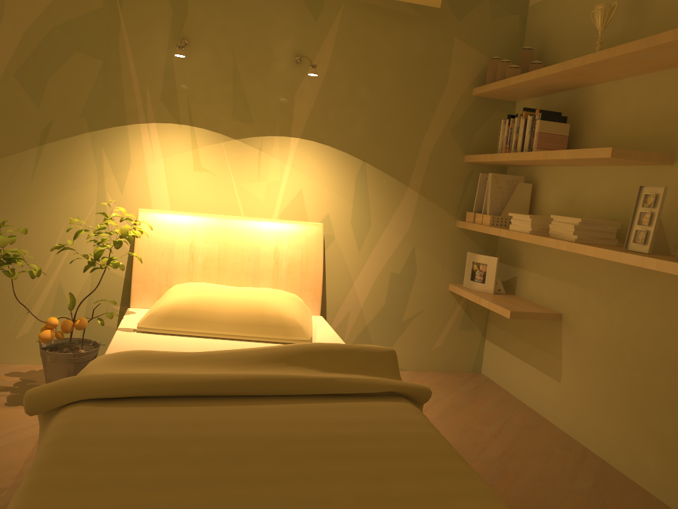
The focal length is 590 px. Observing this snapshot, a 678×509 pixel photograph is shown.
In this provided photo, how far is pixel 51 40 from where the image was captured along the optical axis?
2993 millimetres

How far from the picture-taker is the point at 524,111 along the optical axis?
3.11m

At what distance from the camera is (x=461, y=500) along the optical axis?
138 centimetres

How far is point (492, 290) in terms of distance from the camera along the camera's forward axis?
344 cm

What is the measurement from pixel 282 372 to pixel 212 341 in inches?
22.5

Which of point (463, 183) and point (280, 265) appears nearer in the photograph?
point (280, 265)

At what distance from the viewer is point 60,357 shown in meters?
2.65

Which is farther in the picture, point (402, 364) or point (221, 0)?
point (402, 364)

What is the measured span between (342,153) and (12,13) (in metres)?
1.83

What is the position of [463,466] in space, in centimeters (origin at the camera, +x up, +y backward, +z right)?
(-56, -154, 33)

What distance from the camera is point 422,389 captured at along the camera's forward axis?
202 centimetres

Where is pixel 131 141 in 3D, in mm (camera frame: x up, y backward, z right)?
(605, -3148, -1113)

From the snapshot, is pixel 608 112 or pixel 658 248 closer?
pixel 658 248

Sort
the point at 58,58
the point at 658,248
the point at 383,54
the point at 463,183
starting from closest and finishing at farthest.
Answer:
the point at 658,248 < the point at 58,58 < the point at 383,54 < the point at 463,183

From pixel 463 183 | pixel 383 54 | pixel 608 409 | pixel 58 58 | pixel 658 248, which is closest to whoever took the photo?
pixel 658 248

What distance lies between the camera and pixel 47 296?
3.16m

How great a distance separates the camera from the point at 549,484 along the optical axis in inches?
94.2

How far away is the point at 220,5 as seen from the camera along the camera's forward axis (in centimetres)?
316

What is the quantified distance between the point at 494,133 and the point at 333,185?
42.2 inches

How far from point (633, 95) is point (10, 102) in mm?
3019

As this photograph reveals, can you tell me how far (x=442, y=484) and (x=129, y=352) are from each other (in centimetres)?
123

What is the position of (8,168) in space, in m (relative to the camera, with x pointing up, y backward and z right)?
(0.44, -3.03, -1.70)

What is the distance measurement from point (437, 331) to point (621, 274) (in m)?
1.32
